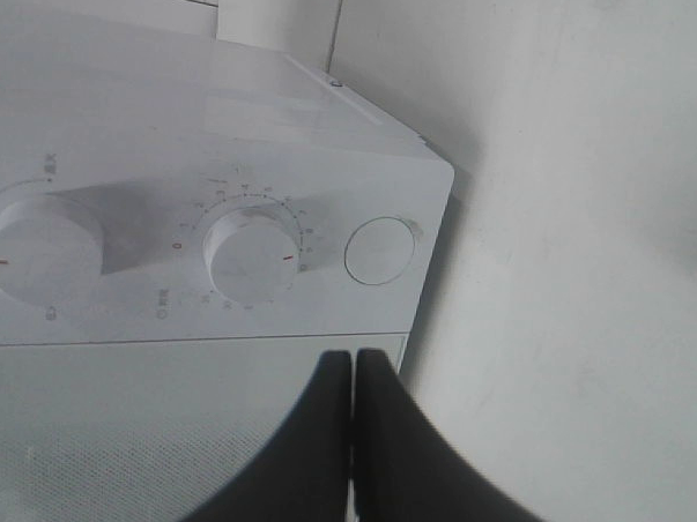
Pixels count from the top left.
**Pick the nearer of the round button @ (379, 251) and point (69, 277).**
point (69, 277)

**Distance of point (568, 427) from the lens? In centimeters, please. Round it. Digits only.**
22

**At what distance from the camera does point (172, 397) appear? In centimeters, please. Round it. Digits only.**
27

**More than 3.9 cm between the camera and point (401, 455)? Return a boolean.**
true

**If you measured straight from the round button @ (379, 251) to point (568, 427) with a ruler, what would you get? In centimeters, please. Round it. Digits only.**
11

